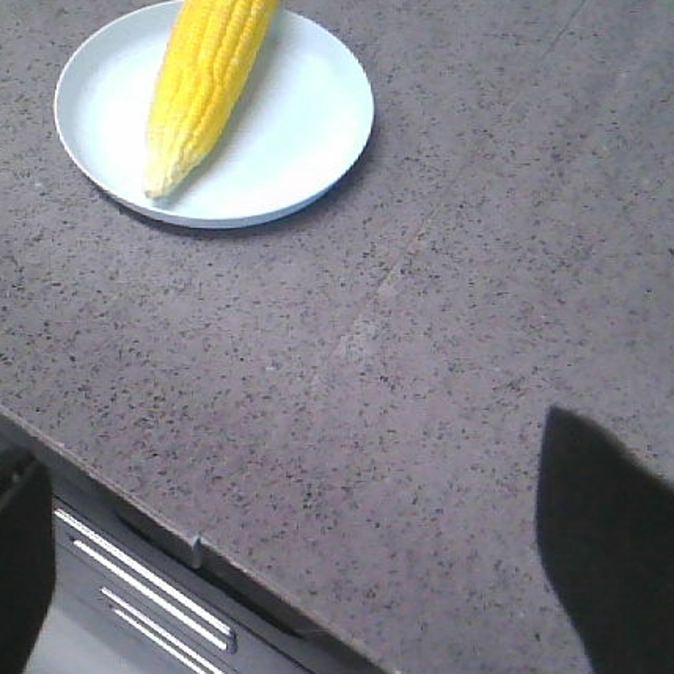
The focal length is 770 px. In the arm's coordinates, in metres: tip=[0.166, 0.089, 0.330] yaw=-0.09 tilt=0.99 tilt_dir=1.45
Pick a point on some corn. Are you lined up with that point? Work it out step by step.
Corn: at (214, 54)
Spot straight below the gripper: below the picture
Gap right in the picture ≈ -0.035 m
Gap up in the picture ≈ 0.314 m
Picture right, in the arm's axes = (cos(yaw), sin(yaw)) = (cos(-0.09), sin(-0.09)) = (0.996, -0.090)
Picture up, in the arm's axes = (-sin(yaw), cos(yaw)) = (0.090, 0.996)
Move = gap right * picture right + gap up * picture up = -0.035 * (0.996, -0.090) + 0.314 * (0.090, 0.996) = (-0.007, 0.316) m
Target = tip + move = (0.166, 0.089) + (-0.007, 0.316) = (0.159, 0.405) m
Distance to move = sqrt((-0.007)^2 + 0.316^2) = 0.316 m
Lined up (within 0.02 m)? 0.316 >= 0.02, so no
